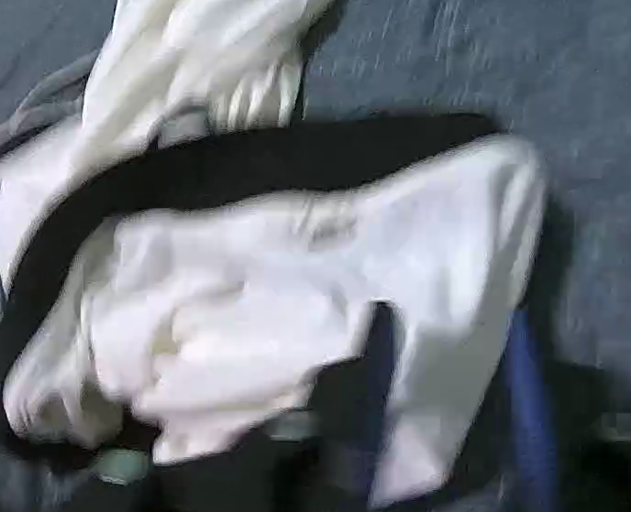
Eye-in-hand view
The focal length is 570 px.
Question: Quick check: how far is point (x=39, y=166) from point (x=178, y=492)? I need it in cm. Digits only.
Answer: 28.9

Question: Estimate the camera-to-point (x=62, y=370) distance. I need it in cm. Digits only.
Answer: 17.3

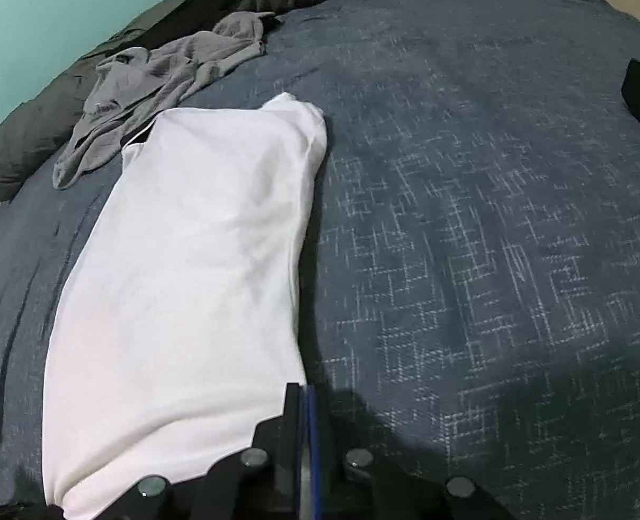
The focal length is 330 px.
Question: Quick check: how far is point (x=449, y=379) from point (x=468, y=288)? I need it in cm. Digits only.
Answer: 4.1

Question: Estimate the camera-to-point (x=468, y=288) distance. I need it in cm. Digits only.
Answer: 13.2

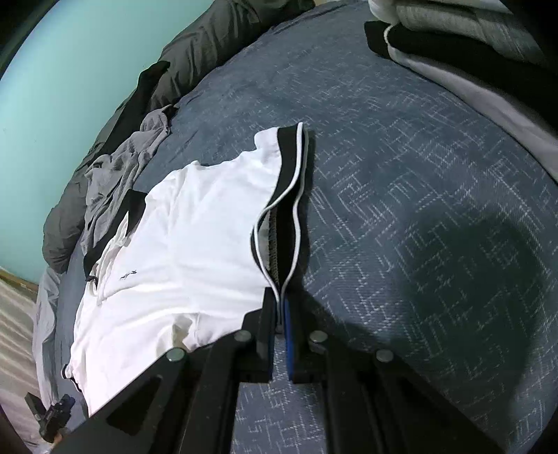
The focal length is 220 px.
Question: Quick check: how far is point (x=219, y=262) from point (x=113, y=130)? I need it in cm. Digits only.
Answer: 78.0

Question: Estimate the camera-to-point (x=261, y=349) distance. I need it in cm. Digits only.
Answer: 7.6

